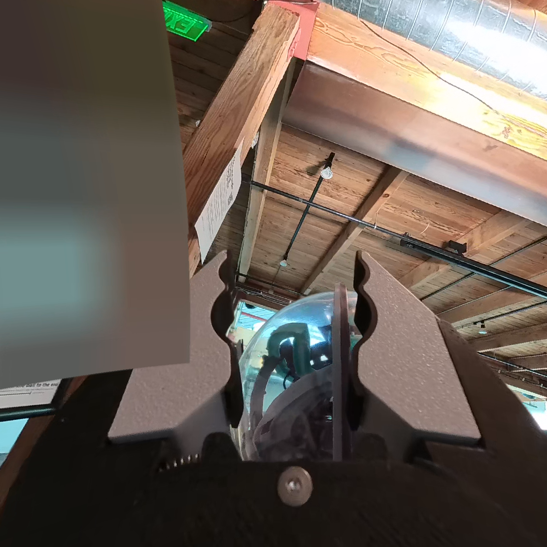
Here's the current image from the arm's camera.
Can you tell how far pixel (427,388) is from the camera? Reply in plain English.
6.7 centimetres.

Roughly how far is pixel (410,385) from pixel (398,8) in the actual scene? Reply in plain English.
Somewhere around 169.2 centimetres.

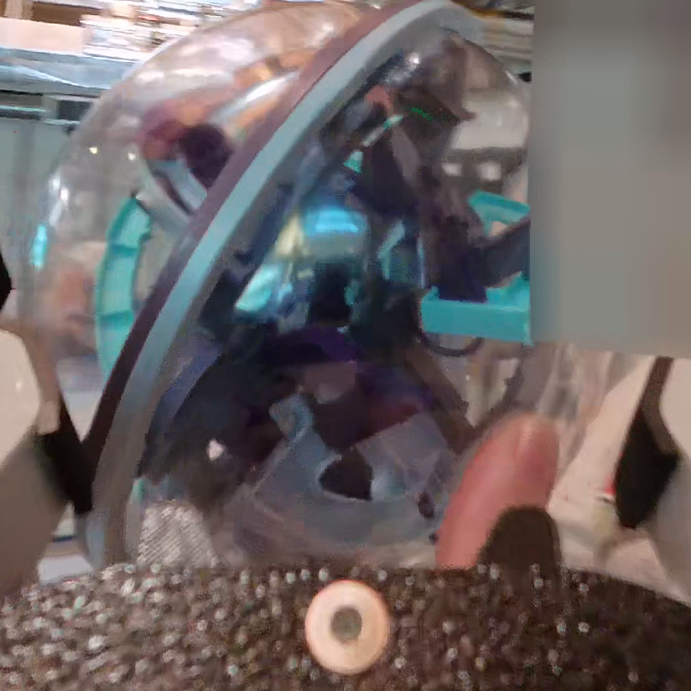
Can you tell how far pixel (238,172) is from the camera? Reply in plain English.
10.7 centimetres.

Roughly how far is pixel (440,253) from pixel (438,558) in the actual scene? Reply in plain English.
Somewhere around 5.4 centimetres.

